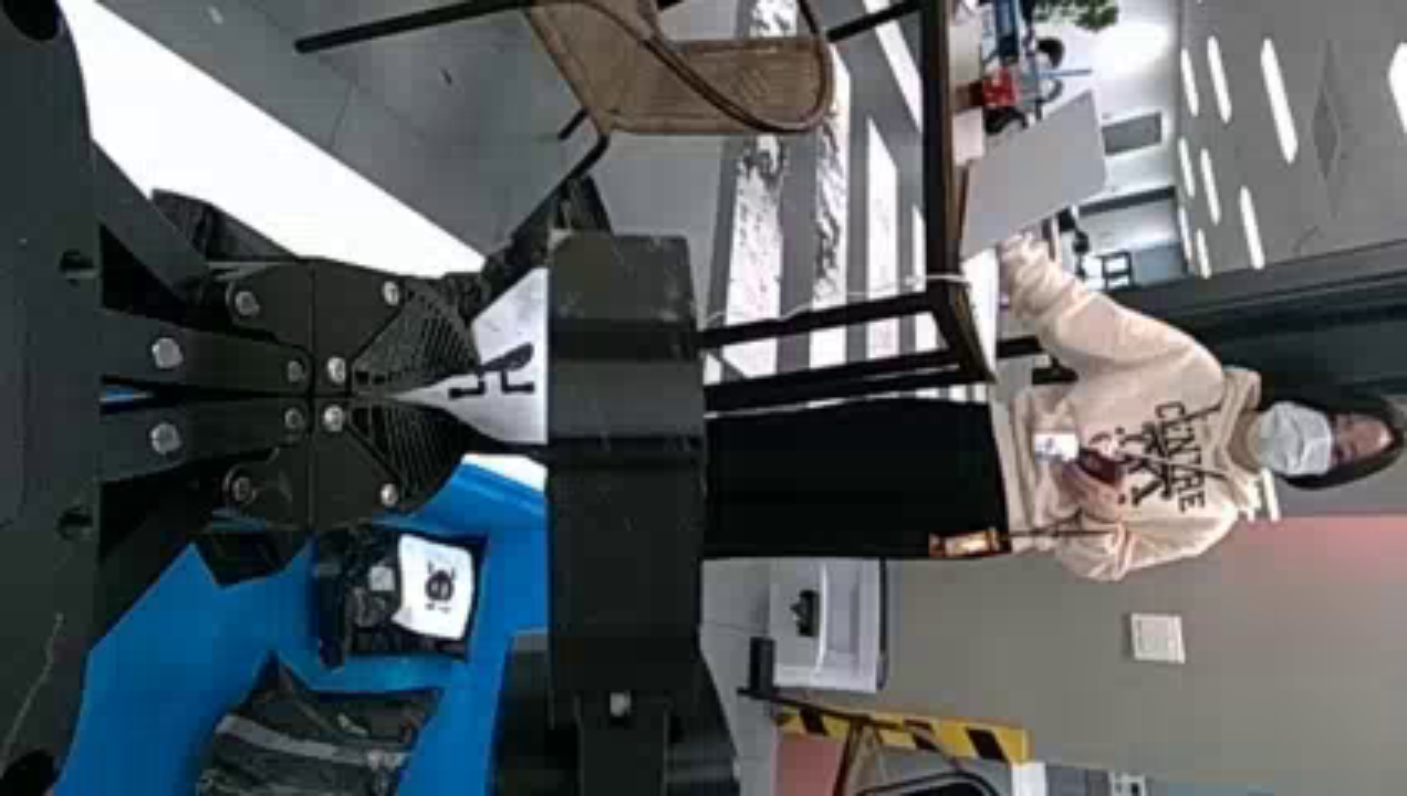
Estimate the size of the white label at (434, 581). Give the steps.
True size: about 5.3 cm
Edges: (430, 634), (438, 545)
Size in the image = sqrt((438 - 430)^2 + (634 - 545)^2) = 89 px
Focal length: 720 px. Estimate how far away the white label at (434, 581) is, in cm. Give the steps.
Distance from the camera = focal length * true size / size in the image = 720 * 5.3 / 89 = 42.9 cm
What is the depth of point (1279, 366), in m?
1.505
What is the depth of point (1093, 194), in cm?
104.1
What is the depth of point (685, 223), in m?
2.355
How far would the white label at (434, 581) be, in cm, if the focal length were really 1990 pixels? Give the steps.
Distance from the camera = focal length * true size / size in the image = 1990 * 5.3 / 89 = 118.5 cm
